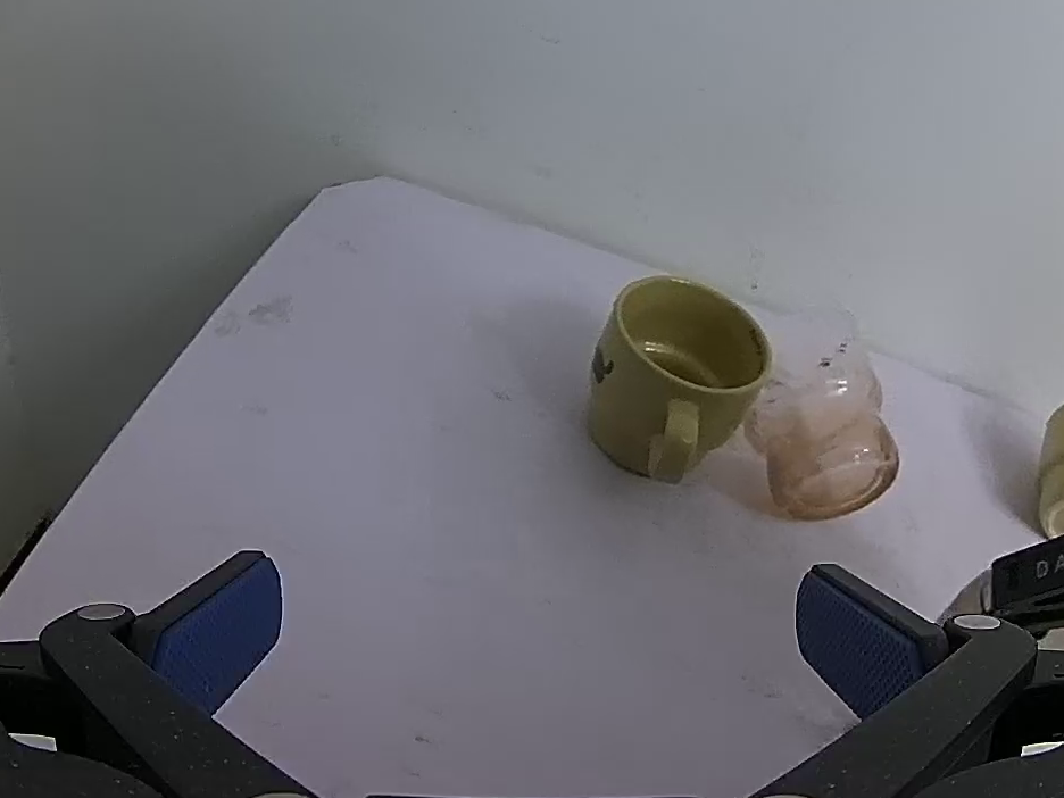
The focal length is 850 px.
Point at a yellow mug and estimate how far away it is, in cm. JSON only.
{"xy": [647, 367], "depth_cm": 37.1}
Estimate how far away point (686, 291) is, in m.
0.42
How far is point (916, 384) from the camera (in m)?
0.52
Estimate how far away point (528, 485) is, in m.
0.38
